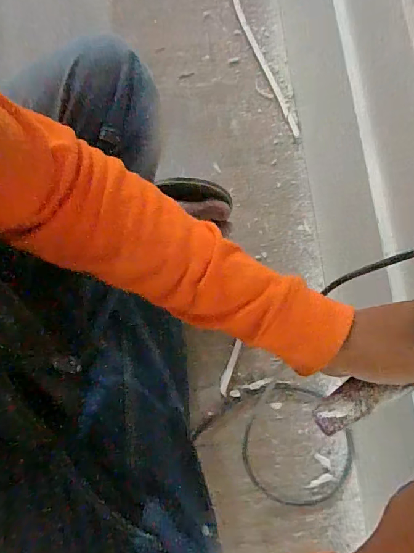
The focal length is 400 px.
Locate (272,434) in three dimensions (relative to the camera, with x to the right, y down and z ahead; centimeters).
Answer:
(9.5, 22.9, 57.5)

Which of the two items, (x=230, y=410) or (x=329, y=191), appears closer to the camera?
(x=230, y=410)

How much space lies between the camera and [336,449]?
0.576m

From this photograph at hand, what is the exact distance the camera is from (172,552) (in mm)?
323

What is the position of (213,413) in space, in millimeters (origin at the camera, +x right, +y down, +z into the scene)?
(9, 200, 577)

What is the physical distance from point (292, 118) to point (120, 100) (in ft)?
1.319

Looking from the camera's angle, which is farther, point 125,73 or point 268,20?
point 268,20

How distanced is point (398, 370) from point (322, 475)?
1.148 ft

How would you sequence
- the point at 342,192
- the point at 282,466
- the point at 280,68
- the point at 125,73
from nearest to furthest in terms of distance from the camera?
the point at 125,73, the point at 282,466, the point at 342,192, the point at 280,68

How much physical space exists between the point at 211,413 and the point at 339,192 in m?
0.409

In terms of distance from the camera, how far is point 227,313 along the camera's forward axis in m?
0.305

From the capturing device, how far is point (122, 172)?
12.35 inches

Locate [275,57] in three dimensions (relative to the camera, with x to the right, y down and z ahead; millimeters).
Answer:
(124, -398, 733)

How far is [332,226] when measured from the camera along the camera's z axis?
0.643 m

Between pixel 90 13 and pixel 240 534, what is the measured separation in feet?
3.316

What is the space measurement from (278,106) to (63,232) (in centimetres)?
53.8

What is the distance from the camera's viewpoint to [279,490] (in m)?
0.558

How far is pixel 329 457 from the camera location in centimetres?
57.2

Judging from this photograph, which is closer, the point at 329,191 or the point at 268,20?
the point at 329,191

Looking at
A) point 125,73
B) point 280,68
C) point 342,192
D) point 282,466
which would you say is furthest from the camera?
point 280,68

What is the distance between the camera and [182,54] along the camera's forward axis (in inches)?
28.50

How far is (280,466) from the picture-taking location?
0.565 metres

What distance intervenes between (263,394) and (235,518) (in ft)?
0.563
